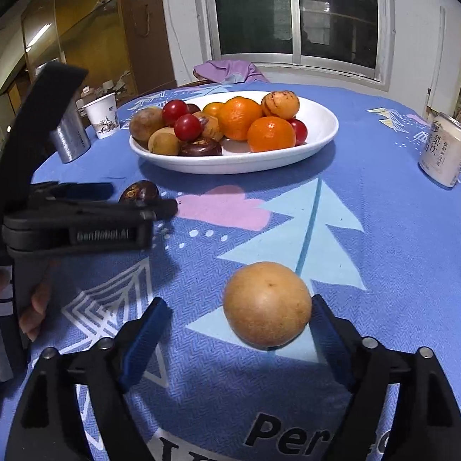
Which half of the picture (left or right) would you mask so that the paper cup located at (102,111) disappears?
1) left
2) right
1) left
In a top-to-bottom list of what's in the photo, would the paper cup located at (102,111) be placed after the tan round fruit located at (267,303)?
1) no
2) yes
1) no
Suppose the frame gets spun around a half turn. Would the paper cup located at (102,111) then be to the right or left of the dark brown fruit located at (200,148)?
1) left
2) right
2) right
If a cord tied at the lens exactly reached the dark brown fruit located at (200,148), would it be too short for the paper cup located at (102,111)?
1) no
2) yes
2) yes
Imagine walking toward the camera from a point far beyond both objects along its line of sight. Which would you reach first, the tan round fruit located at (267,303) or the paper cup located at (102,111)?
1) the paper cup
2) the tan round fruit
1) the paper cup
